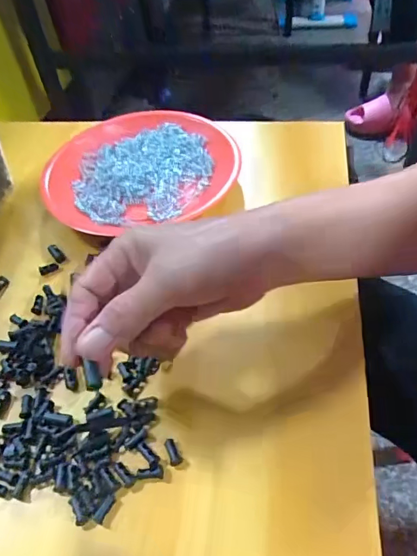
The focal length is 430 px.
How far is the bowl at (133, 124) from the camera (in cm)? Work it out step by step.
Endpoints: (41, 196), (240, 150)
Physical span ≈ 21.0 cm
Apparent span = √((240 − 41)² + (196 − 150)²) = 204 px
Distance from the camera = focal length × physical span / apparent span = 430 × 21.0 / 204 = 44.3 cm
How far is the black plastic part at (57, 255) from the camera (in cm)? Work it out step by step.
Endpoints: (50, 245), (63, 262)
Physical span ≈ 2.0 cm
Apparent span = √((63 − 50)² + (262 − 245)²) = 21 px
Distance from the camera = focal length × physical span / apparent span = 430 × 2.0 / 21 = 41.0 cm
